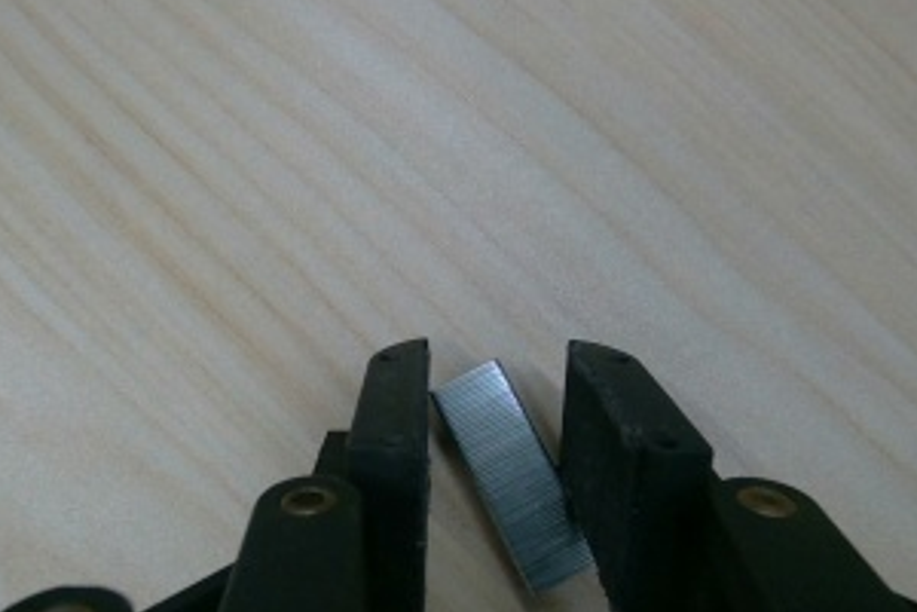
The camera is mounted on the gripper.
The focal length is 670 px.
width of the metal staple channel at <518, 485> (cm) ... 1.0
longest side of the metal staple channel at <518, 485> (cm) ... 3.0
measured depth of the metal staple channel at <518, 485> (cm) ... 8.9
